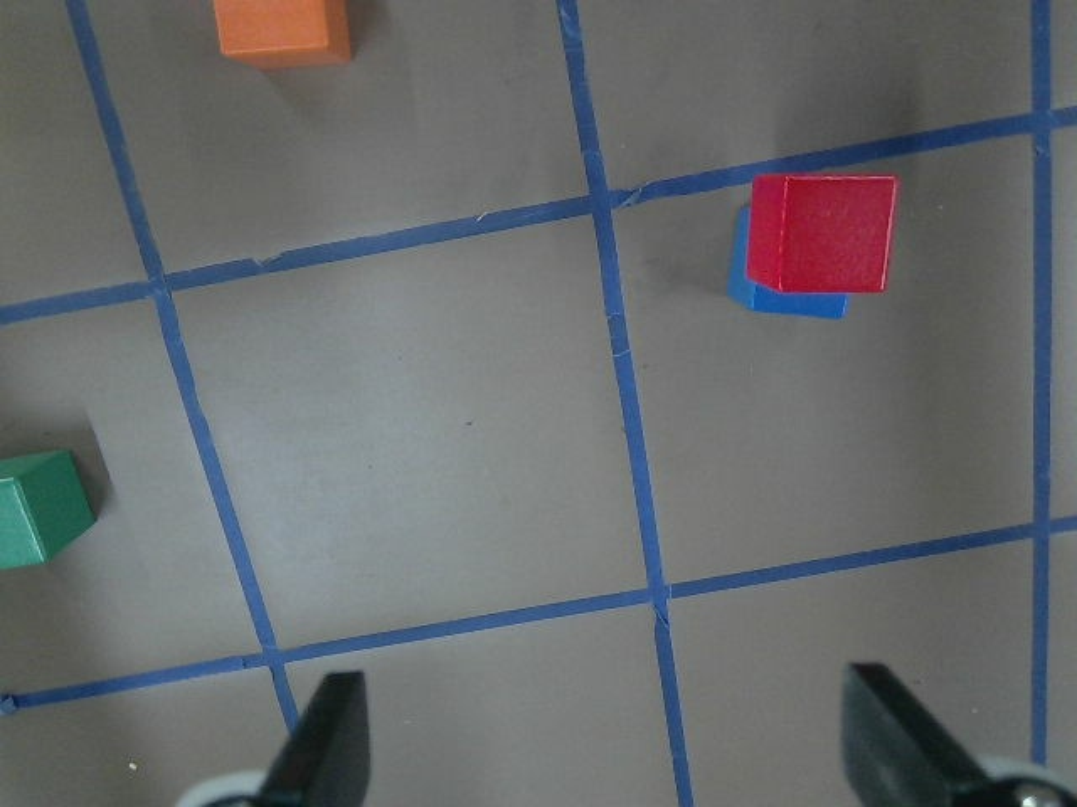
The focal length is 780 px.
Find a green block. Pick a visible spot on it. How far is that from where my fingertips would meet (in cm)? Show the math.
Where the fingertips would meet: at (599, 685), depth: about 16.0 cm
Green block: at (46, 513), depth: about 42.4 cm
Ahead = object depth - fingertip depth = 42.4 - 16.0 = 26.4 cm
Right of the fingertips: about -28.1 cm
Down from the fingertips: about 0.2 cm
Distance = sqrt(ahead^2 + right^2 + down^2) = sqrt(26.4^2 + (-28.1)^2 + 0.2^2) = 38.6 cm
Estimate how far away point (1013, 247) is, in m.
0.43
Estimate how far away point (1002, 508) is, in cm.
47.4
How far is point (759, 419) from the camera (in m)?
0.46
